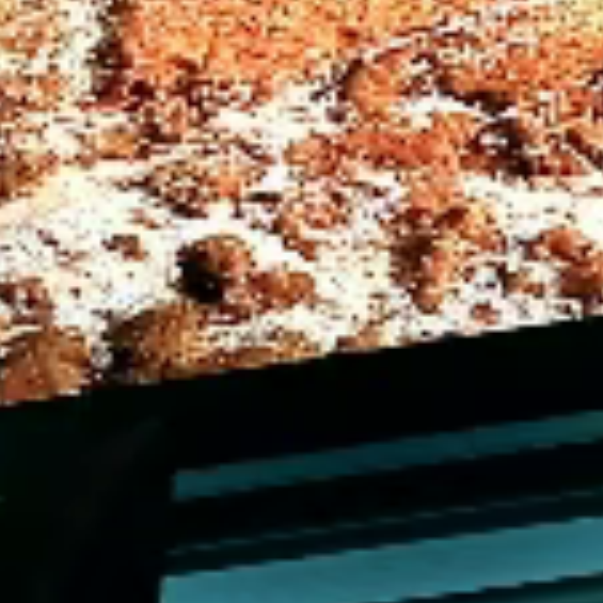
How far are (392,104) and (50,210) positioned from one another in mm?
141

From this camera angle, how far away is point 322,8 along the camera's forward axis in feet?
1.569

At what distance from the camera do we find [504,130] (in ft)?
1.597

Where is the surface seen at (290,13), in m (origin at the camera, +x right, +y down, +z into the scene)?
(-0.004, -0.109, 0.480)

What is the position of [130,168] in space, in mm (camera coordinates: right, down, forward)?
(-67, -52, 502)

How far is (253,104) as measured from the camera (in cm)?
49.2

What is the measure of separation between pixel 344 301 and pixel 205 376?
65 mm

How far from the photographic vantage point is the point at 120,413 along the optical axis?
535 mm

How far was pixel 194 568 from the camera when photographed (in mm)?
540

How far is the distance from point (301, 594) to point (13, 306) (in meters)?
0.168

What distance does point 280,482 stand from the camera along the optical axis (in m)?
0.535

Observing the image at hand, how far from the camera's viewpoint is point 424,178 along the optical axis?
49.5cm

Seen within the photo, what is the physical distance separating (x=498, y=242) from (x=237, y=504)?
15.4 centimetres

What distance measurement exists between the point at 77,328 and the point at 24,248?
3.9 cm

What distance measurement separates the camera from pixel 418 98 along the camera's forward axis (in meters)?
0.486

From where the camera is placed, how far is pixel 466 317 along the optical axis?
510 millimetres

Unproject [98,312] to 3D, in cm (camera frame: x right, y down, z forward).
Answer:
(-8.1, 0.4, 52.1)

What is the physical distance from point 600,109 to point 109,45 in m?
0.188
